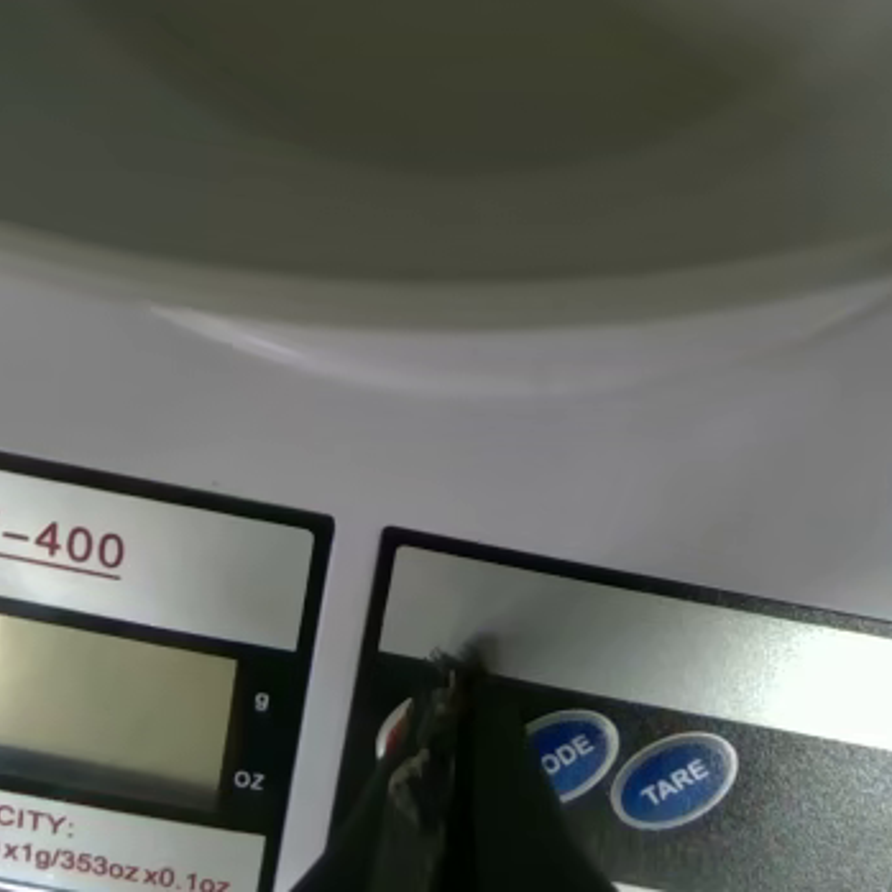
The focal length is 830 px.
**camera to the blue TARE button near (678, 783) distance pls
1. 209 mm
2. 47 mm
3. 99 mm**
3. 99 mm

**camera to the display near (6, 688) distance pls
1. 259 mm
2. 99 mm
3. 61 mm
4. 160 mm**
2. 99 mm

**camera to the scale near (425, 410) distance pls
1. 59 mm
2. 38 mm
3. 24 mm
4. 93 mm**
4. 93 mm

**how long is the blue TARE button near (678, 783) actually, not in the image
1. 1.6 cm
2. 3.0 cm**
1. 1.6 cm

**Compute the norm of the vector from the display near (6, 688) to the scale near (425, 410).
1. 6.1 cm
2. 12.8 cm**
1. 6.1 cm

